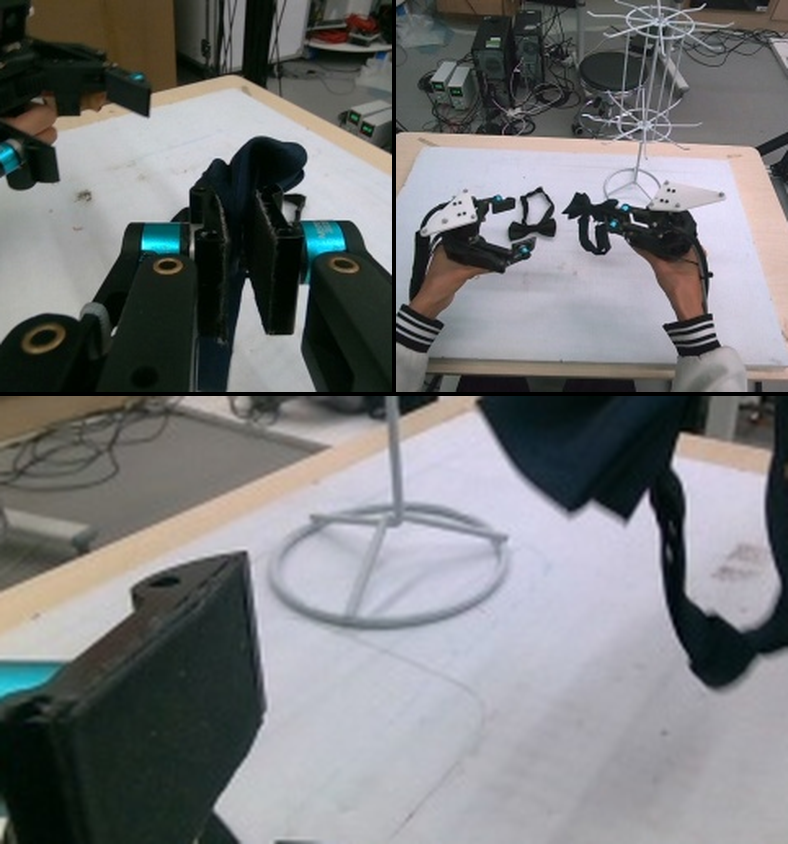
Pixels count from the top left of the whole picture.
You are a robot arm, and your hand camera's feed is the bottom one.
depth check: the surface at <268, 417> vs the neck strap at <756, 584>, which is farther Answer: The surface at <268, 417>
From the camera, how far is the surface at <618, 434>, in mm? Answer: About 154 mm
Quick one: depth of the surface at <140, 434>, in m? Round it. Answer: About 2.47 m
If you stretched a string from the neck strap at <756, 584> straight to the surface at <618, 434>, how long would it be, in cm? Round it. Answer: About 27 cm
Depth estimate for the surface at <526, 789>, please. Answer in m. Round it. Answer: About 0.28 m
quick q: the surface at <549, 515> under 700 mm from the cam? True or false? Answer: True
